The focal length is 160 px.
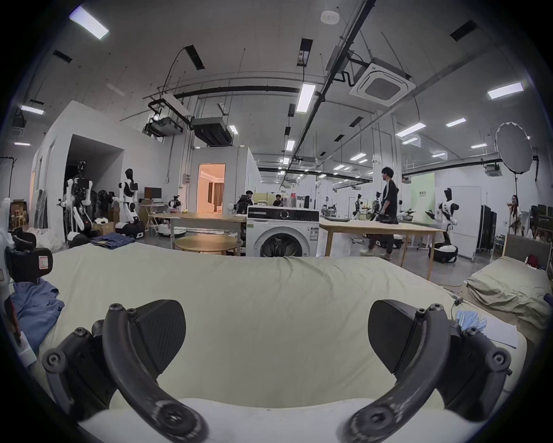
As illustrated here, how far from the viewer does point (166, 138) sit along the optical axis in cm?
489.3

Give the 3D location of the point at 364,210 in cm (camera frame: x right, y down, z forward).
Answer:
(357.0, -46.3, 599.8)

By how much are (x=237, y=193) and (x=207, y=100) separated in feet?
13.920

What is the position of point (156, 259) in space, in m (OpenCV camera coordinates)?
(-0.608, 0.190, 0.674)

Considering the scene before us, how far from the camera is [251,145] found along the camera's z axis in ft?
28.052

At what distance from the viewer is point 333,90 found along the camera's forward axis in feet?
14.449

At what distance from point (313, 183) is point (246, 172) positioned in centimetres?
365.9

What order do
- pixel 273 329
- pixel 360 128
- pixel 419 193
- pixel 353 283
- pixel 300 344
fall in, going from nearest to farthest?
pixel 300 344
pixel 273 329
pixel 353 283
pixel 419 193
pixel 360 128

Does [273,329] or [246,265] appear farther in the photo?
[246,265]

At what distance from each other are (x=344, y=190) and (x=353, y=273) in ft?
24.653

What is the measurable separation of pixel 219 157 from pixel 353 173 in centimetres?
671.7

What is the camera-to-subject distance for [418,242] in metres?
3.367

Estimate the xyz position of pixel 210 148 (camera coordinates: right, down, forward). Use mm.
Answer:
(-2648, -2935, 5857)

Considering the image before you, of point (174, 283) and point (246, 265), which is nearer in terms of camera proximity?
point (174, 283)

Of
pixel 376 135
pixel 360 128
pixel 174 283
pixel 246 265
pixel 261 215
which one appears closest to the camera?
pixel 174 283

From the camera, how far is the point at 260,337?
0.306 metres

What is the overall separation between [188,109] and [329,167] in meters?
7.448

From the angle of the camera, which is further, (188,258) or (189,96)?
(189,96)

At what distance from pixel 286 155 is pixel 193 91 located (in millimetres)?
6220

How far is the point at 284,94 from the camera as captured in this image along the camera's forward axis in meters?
5.095

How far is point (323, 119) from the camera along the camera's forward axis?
22.045ft

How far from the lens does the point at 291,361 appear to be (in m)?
0.239

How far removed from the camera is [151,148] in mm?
4252
